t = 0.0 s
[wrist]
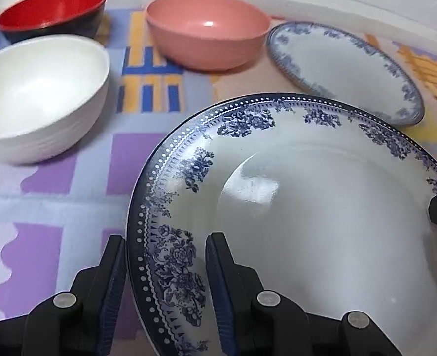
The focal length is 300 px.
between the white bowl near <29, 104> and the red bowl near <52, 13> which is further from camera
The red bowl.
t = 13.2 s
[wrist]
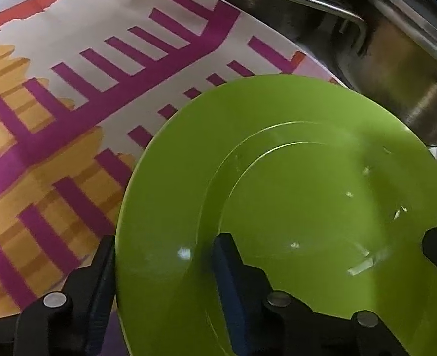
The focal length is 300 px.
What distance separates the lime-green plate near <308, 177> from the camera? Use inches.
6.4 inches.
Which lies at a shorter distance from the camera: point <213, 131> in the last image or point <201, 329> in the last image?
Point <201, 329> in the last image.
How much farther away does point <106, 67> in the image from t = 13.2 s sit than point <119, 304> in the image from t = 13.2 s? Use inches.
3.2 inches.
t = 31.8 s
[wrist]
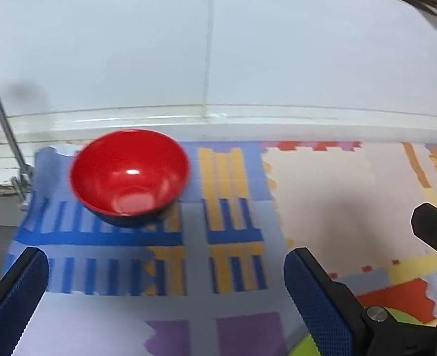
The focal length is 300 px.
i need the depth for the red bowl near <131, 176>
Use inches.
12.9 inches.
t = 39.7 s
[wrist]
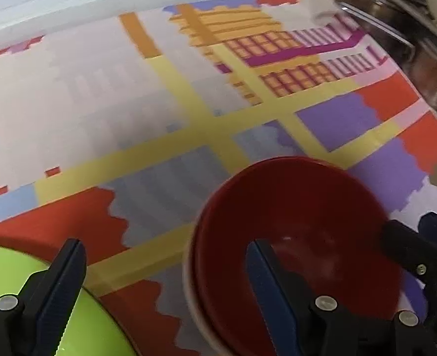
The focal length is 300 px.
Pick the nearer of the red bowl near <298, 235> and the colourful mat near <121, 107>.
The red bowl.
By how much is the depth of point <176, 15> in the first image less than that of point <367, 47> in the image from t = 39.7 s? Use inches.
5.5 inches.
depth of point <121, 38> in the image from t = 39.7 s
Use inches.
12.8 inches.
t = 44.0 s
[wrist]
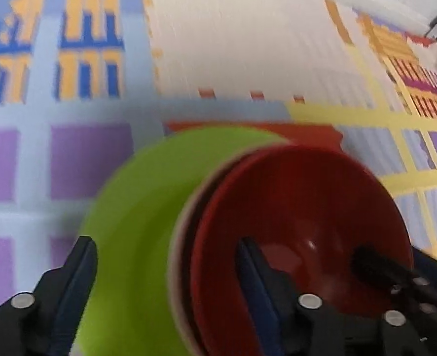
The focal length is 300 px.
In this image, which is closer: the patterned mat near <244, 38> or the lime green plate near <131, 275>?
The lime green plate.
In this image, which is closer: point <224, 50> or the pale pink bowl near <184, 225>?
The pale pink bowl near <184, 225>.
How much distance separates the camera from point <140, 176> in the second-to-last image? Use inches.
9.4 inches.
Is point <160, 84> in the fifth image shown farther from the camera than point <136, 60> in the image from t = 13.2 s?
Yes.
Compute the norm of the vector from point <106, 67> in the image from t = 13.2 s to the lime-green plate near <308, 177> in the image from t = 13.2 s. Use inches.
5.5 inches.
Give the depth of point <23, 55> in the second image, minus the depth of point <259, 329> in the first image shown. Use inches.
3.5 inches.
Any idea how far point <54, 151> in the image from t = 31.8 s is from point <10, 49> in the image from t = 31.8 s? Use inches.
5.6 inches.
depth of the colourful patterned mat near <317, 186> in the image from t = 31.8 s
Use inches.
14.8 inches.
